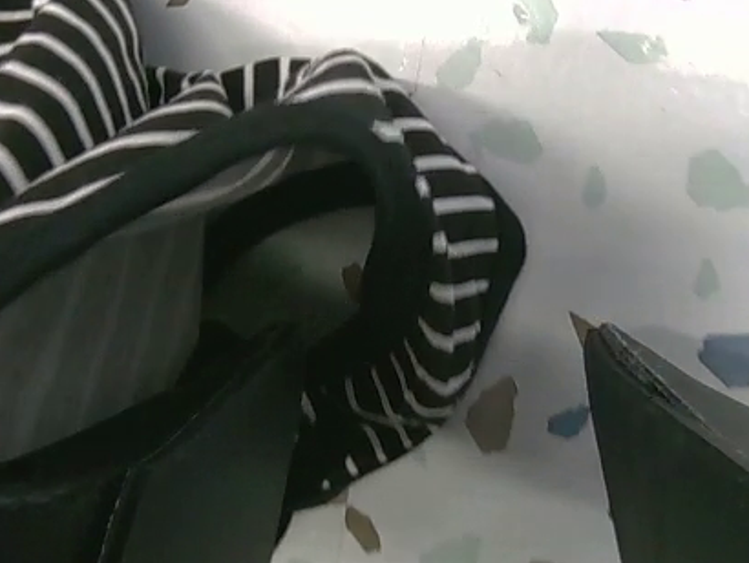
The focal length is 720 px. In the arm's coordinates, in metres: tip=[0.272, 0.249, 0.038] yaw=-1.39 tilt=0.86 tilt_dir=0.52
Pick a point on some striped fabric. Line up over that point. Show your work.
Striped fabric: pixel (4, 97)
Spot straight below the gripper: (443, 341)
Error right in the picture ≈ -0.069 m
Error up in the picture ≈ 0.048 m
Picture right, in the arm's axes = (cos(yaw), sin(yaw)) = (cos(-1.39), sin(-1.39)) = (0.180, -0.984)
Picture up, in the arm's axes = (-sin(yaw), cos(yaw)) = (0.984, 0.180)
Move = error right · picture right + error up · picture up = -0.069 · (0.180, -0.984) + 0.048 · (0.984, 0.180) = (0.035, 0.077) m
New position = tip + move = (0.272, 0.249) + (0.035, 0.077) = (0.307, 0.326) m
Length of the move = √(0.035² + 0.077²) = 0.085 m
Lined up before moving (within 0.02 m)? 0.085 ≥ 0.02, so no
